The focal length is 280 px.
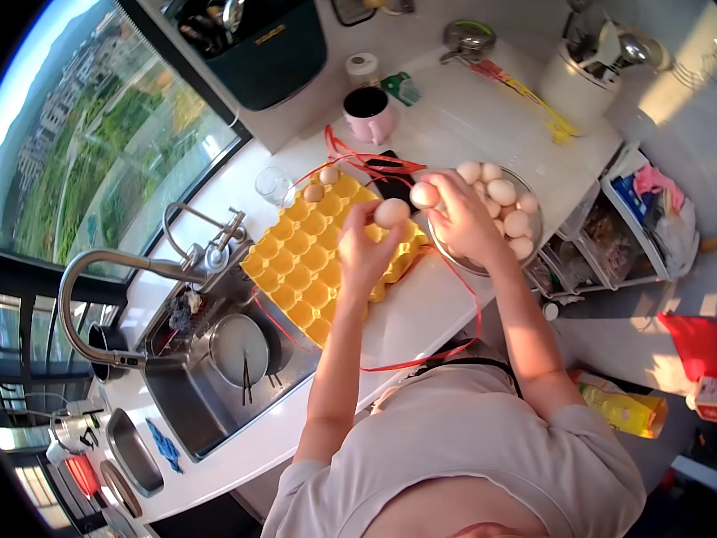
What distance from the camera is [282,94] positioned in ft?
1.479

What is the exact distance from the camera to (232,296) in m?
0.827

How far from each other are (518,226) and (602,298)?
85.7 cm

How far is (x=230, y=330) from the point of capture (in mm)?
769

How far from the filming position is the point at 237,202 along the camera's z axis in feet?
2.061

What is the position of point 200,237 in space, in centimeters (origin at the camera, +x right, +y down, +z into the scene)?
(-46.6, -8.9, 70.9)

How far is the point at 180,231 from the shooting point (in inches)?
28.21

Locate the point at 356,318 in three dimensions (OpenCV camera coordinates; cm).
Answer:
(-0.3, 6.5, 36.2)

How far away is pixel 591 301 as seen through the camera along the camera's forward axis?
3.043 feet

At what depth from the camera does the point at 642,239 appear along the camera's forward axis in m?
0.412

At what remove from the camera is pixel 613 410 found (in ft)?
2.250

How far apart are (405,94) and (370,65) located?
10.8 cm

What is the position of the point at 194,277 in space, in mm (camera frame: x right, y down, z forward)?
(-414, 22, 607)

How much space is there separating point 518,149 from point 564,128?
153 mm

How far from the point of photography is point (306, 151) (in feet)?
2.039

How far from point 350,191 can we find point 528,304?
0.389 meters

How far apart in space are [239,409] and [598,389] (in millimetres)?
1552
